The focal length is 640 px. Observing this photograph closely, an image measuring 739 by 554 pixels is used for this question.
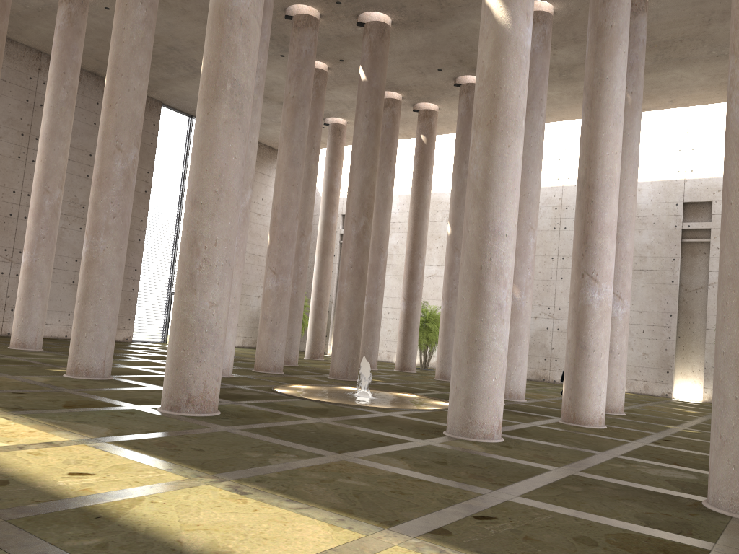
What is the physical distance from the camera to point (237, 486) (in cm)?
534

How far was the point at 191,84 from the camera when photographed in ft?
83.5

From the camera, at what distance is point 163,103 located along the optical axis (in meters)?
28.2

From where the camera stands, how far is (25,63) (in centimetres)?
2316

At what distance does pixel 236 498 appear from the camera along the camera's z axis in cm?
497

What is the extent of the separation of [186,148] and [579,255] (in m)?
21.8

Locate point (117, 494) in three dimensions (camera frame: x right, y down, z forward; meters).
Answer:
(-1.88, 1.63, 4.79)

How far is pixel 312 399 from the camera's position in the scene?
12041mm

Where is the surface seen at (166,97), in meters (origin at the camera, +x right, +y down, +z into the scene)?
(-8.69, -7.67, 27.37)

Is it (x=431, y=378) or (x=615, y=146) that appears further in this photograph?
(x=431, y=378)

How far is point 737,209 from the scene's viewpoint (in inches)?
249

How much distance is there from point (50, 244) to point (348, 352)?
891cm

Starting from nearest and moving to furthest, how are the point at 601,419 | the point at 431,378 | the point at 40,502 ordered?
1. the point at 40,502
2. the point at 601,419
3. the point at 431,378

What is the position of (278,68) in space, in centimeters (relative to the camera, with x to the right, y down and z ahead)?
(-327, -752, 2312)

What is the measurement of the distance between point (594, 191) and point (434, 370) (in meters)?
16.4

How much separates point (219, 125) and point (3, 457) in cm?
533

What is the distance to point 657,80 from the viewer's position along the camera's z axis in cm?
2107

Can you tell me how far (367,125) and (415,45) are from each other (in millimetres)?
3939

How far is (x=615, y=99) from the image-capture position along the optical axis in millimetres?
12498

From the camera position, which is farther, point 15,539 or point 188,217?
point 188,217

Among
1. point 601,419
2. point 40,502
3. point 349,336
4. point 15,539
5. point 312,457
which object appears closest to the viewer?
point 15,539

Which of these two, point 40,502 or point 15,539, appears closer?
point 15,539

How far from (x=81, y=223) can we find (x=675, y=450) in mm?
22557
